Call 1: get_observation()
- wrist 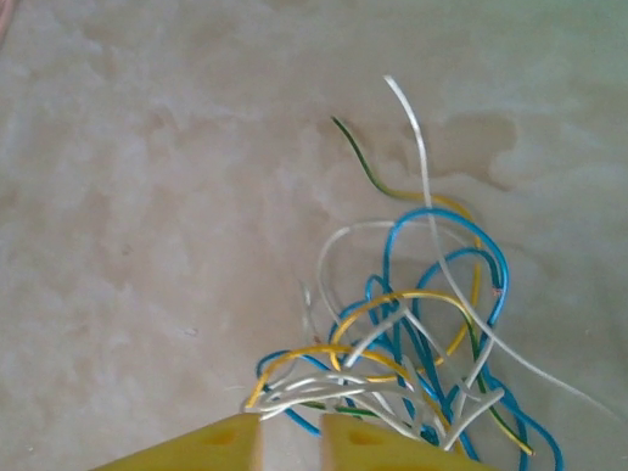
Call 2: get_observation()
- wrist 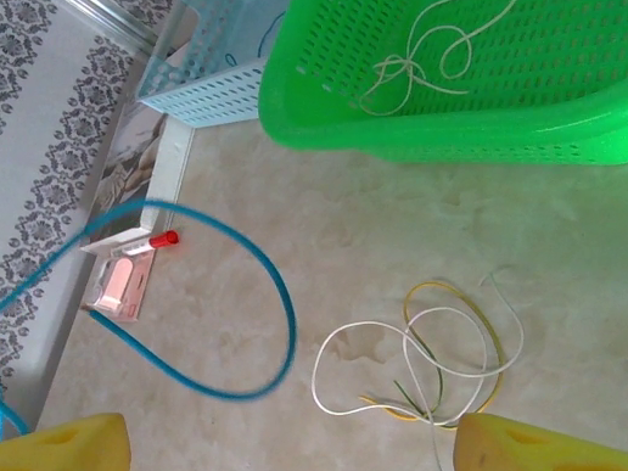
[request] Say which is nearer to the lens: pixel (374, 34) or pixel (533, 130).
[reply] Pixel (533, 130)
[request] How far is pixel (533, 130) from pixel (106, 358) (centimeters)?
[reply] Around 53.2 cm
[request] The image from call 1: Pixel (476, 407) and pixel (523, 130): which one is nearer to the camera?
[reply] Pixel (476, 407)
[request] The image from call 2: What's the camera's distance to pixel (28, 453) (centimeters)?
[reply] Around 6.9 cm
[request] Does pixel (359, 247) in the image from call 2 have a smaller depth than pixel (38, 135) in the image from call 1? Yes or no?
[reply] No
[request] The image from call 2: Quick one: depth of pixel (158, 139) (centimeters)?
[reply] Around 58.1 cm
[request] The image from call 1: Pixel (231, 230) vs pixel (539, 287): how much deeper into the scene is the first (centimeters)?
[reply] Around 5.3 cm
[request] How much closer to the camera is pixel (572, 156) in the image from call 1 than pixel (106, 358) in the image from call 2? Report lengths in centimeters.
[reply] 39.7 cm
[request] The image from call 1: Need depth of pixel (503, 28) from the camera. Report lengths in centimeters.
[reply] Around 17.9 cm
